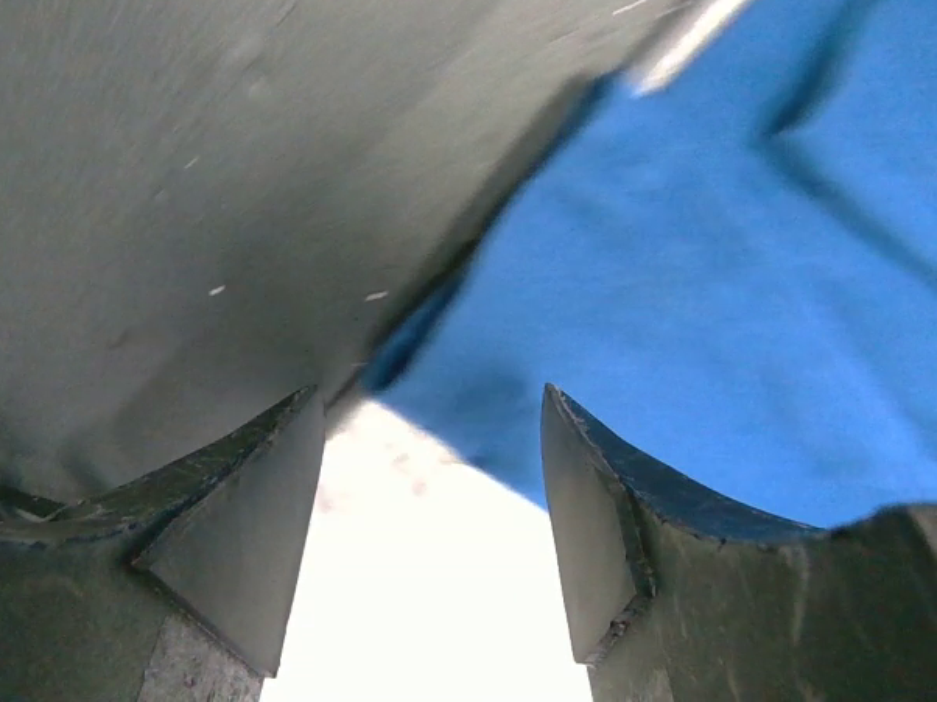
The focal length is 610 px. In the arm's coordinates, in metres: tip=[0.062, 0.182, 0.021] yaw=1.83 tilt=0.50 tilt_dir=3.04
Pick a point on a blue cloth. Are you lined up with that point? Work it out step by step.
Blue cloth: at (713, 266)
Going straight down, the gripper lands at: (422, 377)
Gap right in the picture ≈ 0.079 m
Gap up in the picture ≈ 0.025 m
Picture right, in the arm's axes = (cos(yaw), sin(yaw)) = (cos(1.83), sin(1.83)) = (-0.256, 0.967)
Picture up, in the arm's axes = (-sin(yaw), cos(yaw)) = (-0.967, -0.256)
Move = gap right × picture right + gap up × picture up = 0.079 × (-0.256, 0.967) + 0.025 × (-0.967, -0.256) = (-0.044, 0.070) m
New position = tip + move = (0.062, 0.182) + (-0.044, 0.070) = (0.018, 0.252) m
Length of the move = √((-0.044)² + 0.070²) = 0.083 m
Lined up (within 0.02 m)? 0.083 ≥ 0.02, so no
